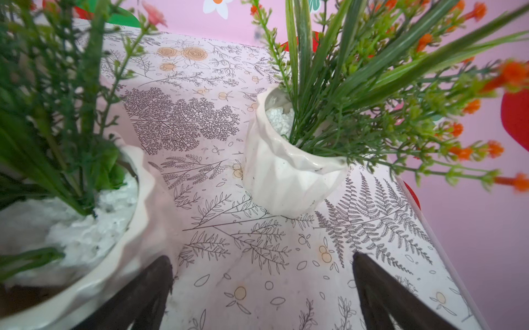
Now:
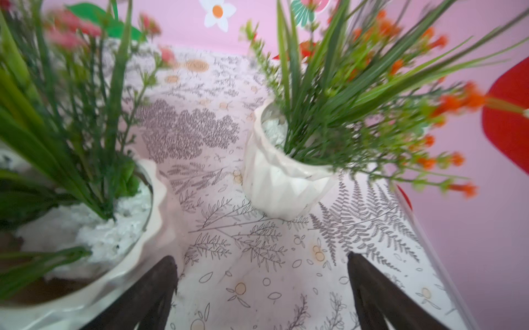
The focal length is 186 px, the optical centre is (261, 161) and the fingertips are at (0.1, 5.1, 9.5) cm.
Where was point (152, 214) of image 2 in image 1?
[137, 210]
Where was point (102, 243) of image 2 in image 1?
[78, 243]
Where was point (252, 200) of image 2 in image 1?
[253, 196]
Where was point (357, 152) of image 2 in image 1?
[375, 142]
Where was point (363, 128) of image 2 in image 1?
[384, 113]
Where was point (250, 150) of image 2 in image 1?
[252, 140]
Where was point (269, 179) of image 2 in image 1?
[273, 172]
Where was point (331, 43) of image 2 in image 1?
[351, 10]
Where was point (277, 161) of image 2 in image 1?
[283, 151]
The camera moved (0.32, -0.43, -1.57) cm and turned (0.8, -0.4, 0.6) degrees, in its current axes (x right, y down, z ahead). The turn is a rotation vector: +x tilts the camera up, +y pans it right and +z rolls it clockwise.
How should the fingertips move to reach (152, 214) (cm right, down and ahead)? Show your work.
In image 1: (137, 210)
Lens distortion: small
Corrected for the turn = (137, 210) rotated by (-0.8, 0.4, -0.6) degrees = (139, 214)
Disparity in x = 139 - 152 = -13 px
Pixels from centre = 139 - 261 = -122 px
Depth = (focal length * move right - pixels from centre * move ahead) / disparity = (186 * 0.32 - (-122) * (-1.57)) / (-13) = (59.52 - 191.54) / (-13) = -132.02 / (-13) = 10.2 cm
Right of the camera ~ -6.0 cm
Down from the camera ~ 2.7 cm
Offset = (right, down, depth) - fingertips = (-6.0, 2.7, 10.2) - (0.1, 5.1, 9.5) = (-6.1, -2.4, 0.7) cm
Between the fingers? no
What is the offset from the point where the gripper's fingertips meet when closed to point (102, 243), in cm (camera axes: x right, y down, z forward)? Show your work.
In image 1: (78, 243)
Lens distortion: small
Corrected for the turn = (78, 243) rotated by (-0.8, 0.4, -0.6) degrees = (80, 247)
Disparity in x = 80 - 102 = -22 px
Pixels from centre = 80 - 261 = -181 px
Depth = (focal length * move right - pixels from centre * move ahead) / disparity = (186 * 0.32 - (-181) * (-1.57)) / (-22) = (59.52 - 284.17) / (-22) = -224.65 / (-22) = 10.2 cm
Right of the camera ~ -8.8 cm
Down from the camera ~ 4.2 cm
Offset = (right, down, depth) - fingertips = (-8.8, 4.2, 10.2) - (0.1, 5.1, 9.5) = (-8.9, -0.9, 0.7) cm
Between the fingers? no
